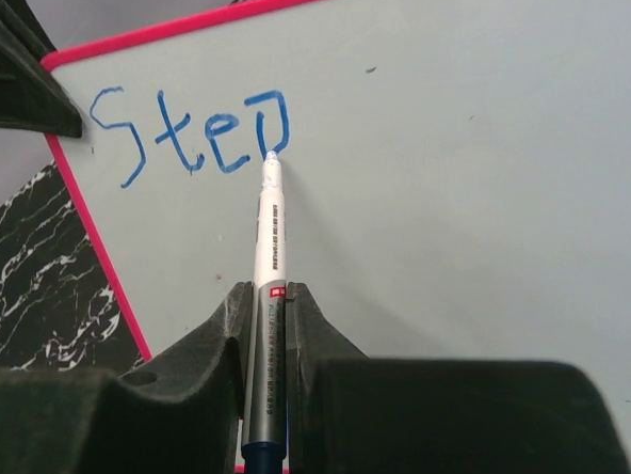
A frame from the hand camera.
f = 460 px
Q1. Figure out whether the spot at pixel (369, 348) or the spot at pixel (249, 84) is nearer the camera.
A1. It looks like the spot at pixel (249, 84) is nearer.

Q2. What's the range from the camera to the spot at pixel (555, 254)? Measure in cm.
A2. I'd estimate 19.9 centimetres.

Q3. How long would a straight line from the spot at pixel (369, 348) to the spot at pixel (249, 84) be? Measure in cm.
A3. Roughly 14.1 centimetres.

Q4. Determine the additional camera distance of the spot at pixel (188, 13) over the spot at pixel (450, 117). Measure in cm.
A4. Roughly 48.8 centimetres farther from the camera.

